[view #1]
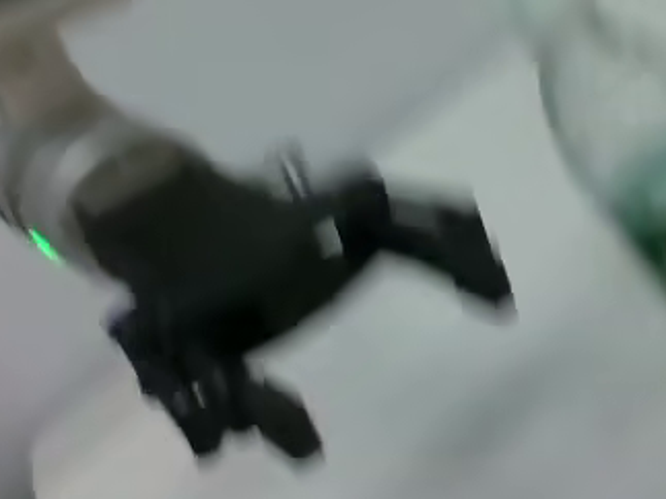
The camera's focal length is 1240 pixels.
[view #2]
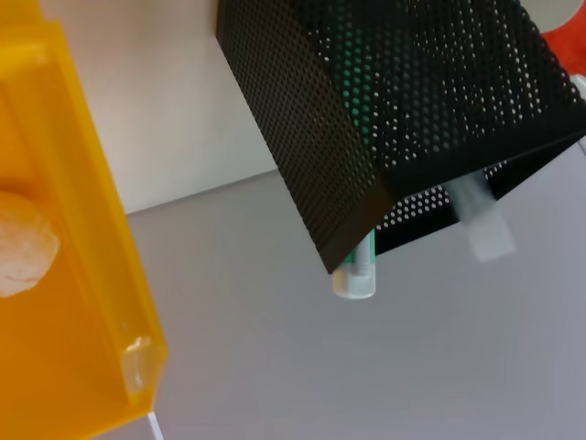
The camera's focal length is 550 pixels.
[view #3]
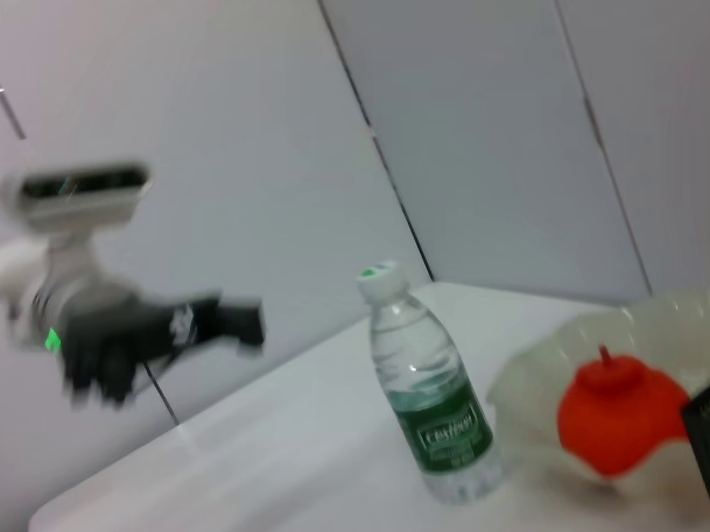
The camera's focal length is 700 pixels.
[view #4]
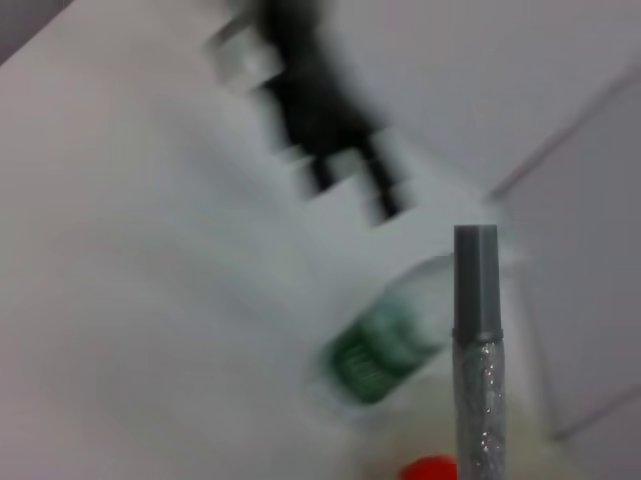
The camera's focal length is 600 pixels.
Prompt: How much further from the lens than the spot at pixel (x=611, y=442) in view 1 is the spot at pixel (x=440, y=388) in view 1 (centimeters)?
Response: 12.1

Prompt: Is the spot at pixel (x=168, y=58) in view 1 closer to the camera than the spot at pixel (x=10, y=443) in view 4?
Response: nope

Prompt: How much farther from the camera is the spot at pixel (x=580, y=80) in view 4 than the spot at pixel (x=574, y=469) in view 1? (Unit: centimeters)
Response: 26.3

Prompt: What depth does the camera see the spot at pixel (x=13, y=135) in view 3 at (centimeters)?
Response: 81.3

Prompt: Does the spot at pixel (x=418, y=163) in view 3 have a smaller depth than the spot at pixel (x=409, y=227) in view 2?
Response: nope

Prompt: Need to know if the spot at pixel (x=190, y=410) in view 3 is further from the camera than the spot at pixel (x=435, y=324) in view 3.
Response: yep

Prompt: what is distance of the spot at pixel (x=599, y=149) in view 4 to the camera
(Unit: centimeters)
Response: 72.9

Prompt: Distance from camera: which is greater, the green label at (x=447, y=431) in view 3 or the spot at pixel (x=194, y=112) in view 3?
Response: spot at pixel (x=194, y=112) in view 3

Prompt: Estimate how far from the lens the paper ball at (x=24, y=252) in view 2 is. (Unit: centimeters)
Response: 24.2

